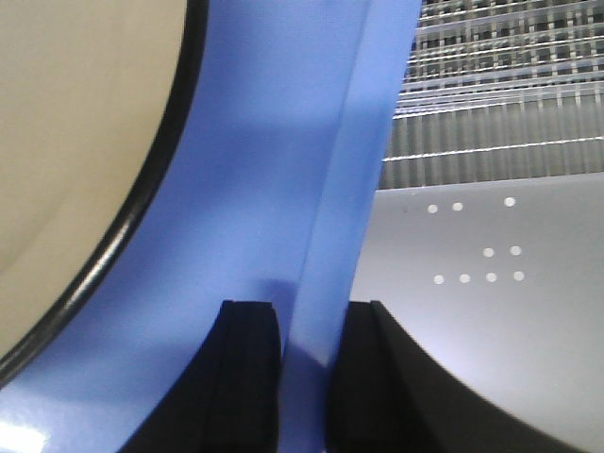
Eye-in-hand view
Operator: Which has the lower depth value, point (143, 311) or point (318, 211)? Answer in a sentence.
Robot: In this photo, of point (143, 311) and point (318, 211), the one closer to the camera is point (318, 211).
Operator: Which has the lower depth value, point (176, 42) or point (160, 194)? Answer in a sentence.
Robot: In this photo, of point (176, 42) and point (160, 194), the one closer to the camera is point (176, 42).
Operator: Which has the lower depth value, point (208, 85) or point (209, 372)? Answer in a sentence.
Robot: In this photo, of point (208, 85) and point (209, 372), the one closer to the camera is point (209, 372).
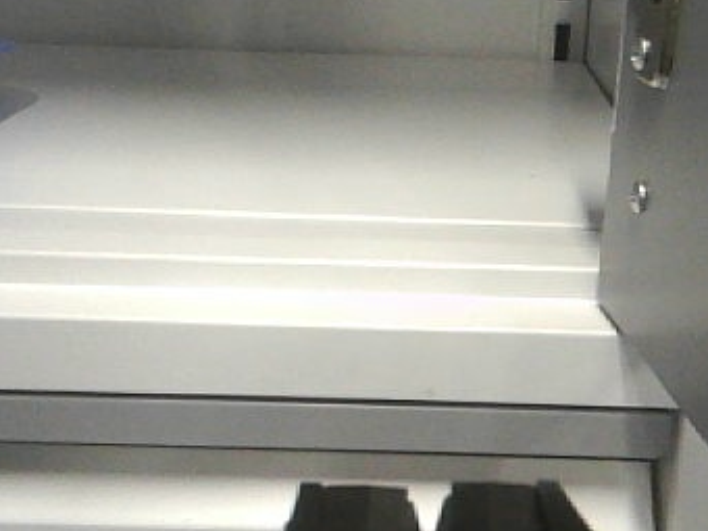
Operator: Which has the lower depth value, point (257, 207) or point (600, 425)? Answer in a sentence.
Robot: In this photo, of point (257, 207) and point (600, 425), the one closer to the camera is point (600, 425).
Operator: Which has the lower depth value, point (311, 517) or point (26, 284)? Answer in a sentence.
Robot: In this photo, of point (311, 517) and point (26, 284), the one closer to the camera is point (311, 517).
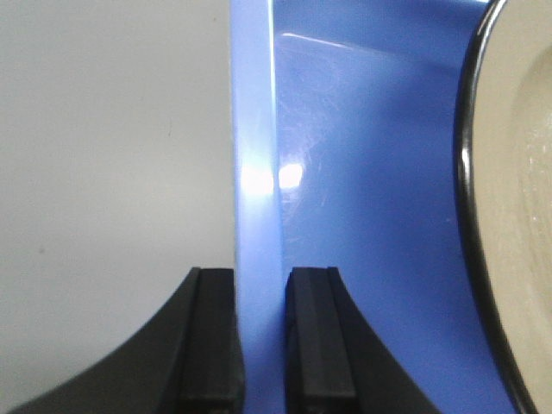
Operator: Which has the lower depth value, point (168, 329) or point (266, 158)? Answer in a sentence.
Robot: In this photo, of point (168, 329) and point (266, 158), the one closer to the camera is point (168, 329).
